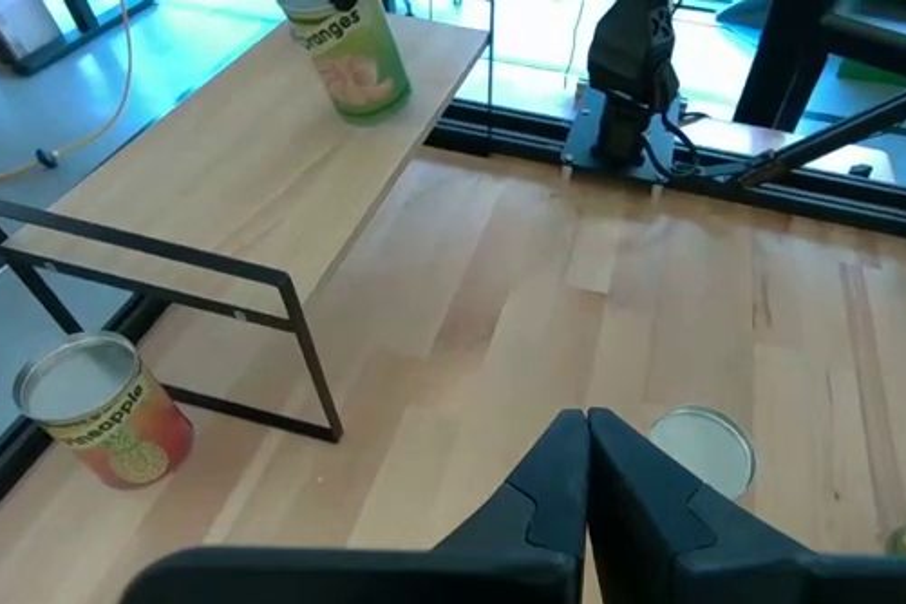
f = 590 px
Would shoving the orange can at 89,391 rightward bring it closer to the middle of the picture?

yes

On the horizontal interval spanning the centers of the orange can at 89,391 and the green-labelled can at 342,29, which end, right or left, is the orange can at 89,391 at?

left

